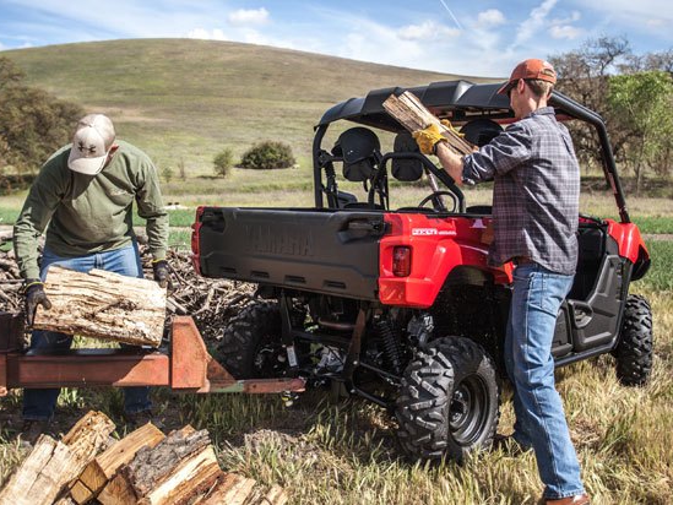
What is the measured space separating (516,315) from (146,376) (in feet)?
6.18

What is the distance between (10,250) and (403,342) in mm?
4973

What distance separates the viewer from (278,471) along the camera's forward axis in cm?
372

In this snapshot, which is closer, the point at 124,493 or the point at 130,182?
the point at 124,493

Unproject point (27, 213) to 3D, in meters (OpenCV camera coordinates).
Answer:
(-1.81, -0.23, 4.31)

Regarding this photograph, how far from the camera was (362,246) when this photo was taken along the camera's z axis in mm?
3747

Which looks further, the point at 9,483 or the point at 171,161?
the point at 171,161

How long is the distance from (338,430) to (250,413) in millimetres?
629

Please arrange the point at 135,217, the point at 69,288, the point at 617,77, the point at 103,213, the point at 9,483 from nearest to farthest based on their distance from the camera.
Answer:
the point at 9,483 → the point at 69,288 → the point at 103,213 → the point at 135,217 → the point at 617,77

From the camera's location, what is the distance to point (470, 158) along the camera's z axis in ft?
11.7

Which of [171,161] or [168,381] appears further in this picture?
[171,161]

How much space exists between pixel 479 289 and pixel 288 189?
34.3 m

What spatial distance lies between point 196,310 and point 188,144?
55094 millimetres

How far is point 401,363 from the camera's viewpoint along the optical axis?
4.34 metres

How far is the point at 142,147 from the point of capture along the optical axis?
57525 millimetres

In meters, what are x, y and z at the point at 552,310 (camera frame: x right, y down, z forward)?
(1.05, 0.28, 3.66)

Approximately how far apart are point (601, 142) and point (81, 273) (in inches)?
132

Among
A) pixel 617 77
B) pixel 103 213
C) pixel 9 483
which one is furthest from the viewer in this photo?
pixel 617 77

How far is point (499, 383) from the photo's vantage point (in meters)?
4.45

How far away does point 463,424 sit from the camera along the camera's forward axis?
4137 mm

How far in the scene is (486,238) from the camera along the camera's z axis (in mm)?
4066

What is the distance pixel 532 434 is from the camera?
359cm

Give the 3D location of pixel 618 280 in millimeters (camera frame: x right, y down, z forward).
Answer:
(1969, 193, 5238)
